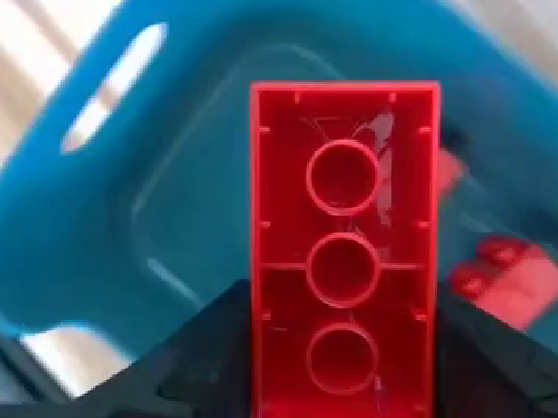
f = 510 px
Pushing the teal bin seen at 114,235 to the red block seen at 334,354 moves it, in depth from the camera, closer
To line up with the gripper, the teal bin seen at 114,235 should be shifted sideways, as seen in the image, to the right.
The photo shows the teal bin seen at 114,235, relative to the red block seen at 334,354, on the left.
The answer for where the teal bin seen at 114,235 is vertically in the image relative to the red block seen at 334,354 is up.
